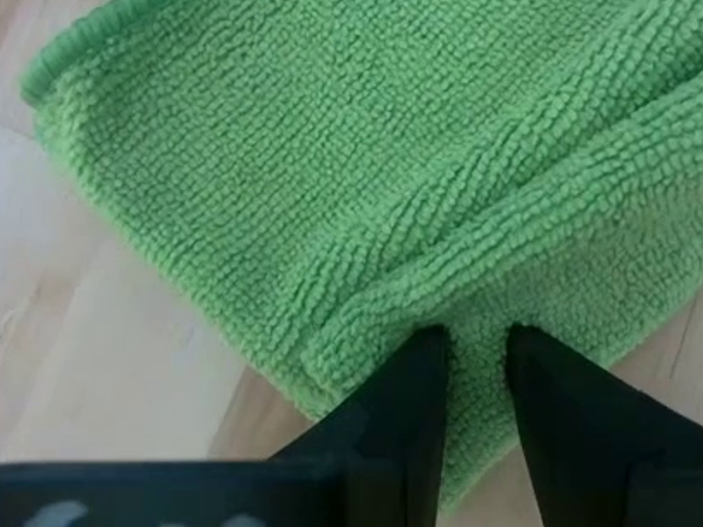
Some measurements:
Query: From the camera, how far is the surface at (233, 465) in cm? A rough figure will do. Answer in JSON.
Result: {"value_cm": 4}
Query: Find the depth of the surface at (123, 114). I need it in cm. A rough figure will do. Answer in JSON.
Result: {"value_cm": 12}
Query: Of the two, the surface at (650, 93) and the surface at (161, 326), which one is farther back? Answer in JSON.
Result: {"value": "surface at (161, 326)"}
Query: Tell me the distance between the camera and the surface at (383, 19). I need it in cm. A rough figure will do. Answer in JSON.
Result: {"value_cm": 11}
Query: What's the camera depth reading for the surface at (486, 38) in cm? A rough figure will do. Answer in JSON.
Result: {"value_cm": 11}
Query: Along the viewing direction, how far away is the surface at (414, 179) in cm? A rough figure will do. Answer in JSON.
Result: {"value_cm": 11}
